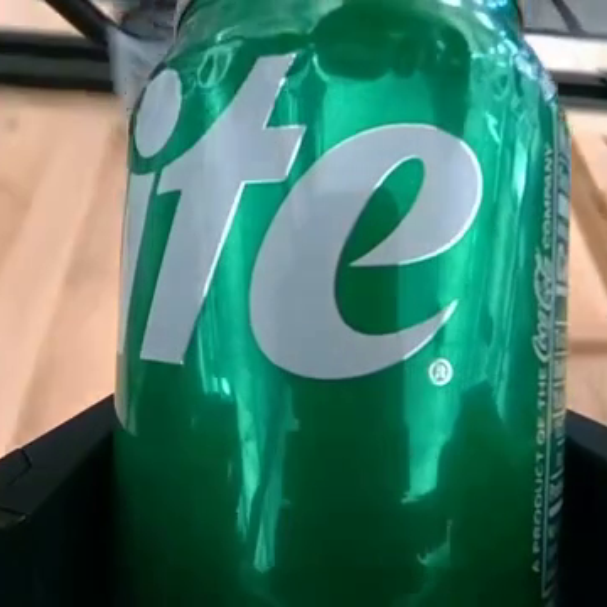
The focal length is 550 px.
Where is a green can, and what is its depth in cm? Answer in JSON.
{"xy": [344, 336], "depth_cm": 5.9}
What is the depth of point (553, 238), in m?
0.066
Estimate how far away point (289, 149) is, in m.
0.059
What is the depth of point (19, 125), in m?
0.490
